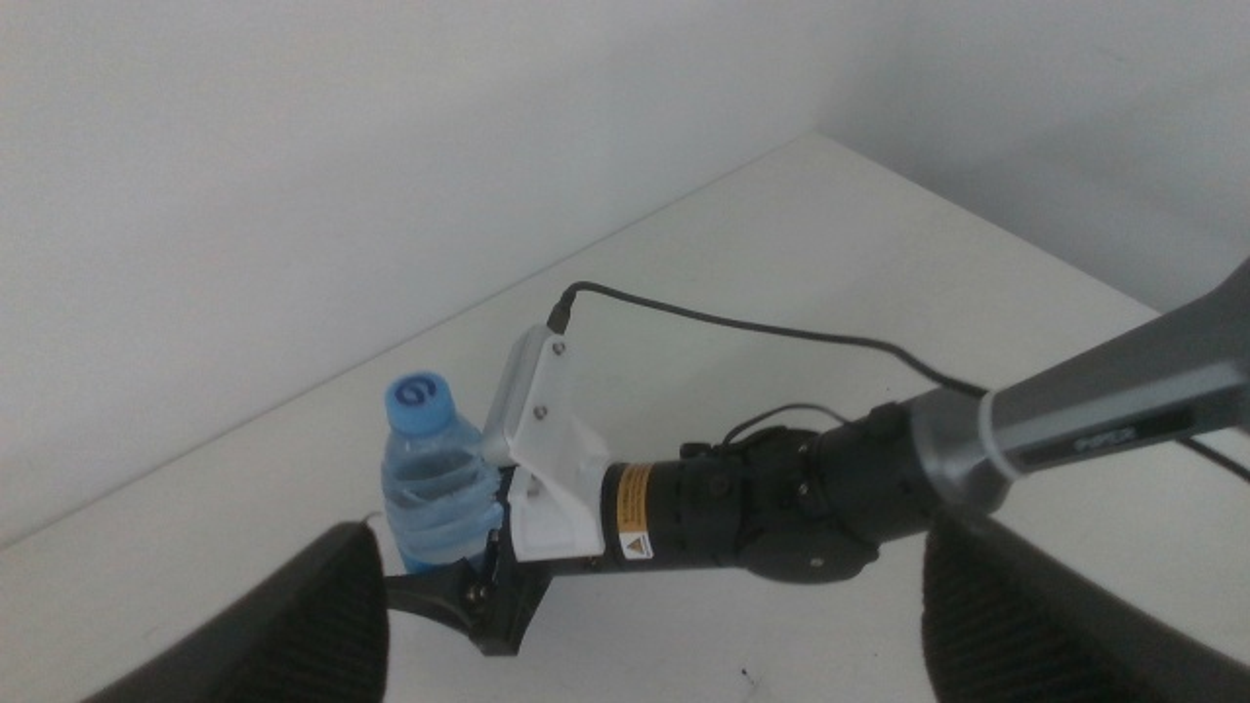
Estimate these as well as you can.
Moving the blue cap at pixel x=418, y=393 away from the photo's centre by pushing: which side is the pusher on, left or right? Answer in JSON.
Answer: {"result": "right"}
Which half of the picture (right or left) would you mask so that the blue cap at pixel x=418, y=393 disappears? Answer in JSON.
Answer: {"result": "left"}
